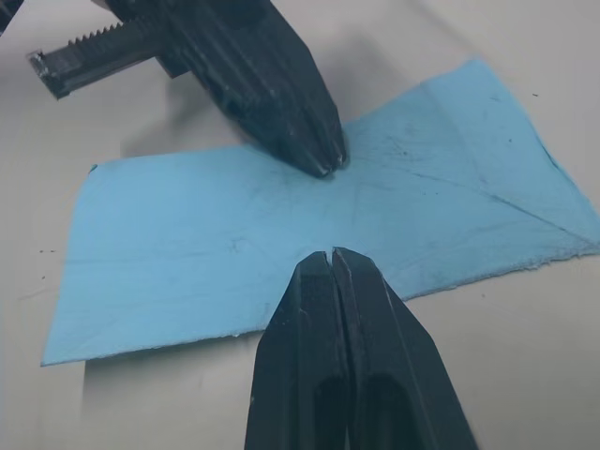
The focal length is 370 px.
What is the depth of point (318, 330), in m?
0.065
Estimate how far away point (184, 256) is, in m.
0.108
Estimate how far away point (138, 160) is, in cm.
13.3
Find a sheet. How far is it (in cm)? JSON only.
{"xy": [187, 234], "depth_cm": 11.3}
